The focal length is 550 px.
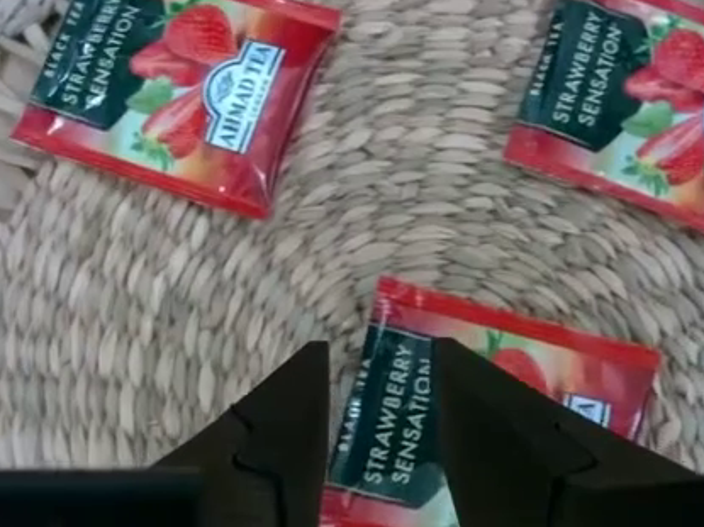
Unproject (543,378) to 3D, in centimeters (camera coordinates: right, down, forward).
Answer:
(5.0, 3.0, 14.4)

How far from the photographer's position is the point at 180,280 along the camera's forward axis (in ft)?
0.49

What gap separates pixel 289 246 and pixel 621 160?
95 mm

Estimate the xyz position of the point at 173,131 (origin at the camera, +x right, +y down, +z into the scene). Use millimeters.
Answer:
(-50, -37, 151)

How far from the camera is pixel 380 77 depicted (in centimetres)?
16.0

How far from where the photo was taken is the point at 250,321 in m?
0.15

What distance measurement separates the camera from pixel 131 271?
0.494 ft

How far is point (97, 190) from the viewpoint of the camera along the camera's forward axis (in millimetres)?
154

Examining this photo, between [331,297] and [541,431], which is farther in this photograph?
[331,297]

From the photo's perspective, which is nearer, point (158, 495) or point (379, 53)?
point (158, 495)

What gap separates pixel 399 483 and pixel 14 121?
0.15m

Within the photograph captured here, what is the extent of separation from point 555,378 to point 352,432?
0.180 ft

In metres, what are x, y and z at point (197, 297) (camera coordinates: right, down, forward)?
(-0.043, 0.009, 0.151)

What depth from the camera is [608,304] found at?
15.3 centimetres

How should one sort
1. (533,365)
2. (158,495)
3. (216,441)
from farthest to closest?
(533,365), (216,441), (158,495)

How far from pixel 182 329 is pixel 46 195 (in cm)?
5.5

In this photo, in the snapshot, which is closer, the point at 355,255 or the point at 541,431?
the point at 541,431

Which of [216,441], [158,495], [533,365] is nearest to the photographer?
[158,495]

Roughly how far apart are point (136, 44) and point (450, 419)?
134 mm

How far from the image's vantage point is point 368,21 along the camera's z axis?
16.3 centimetres

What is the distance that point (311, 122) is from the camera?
15.8 centimetres

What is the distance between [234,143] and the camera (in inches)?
5.95

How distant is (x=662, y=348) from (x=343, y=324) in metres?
0.09
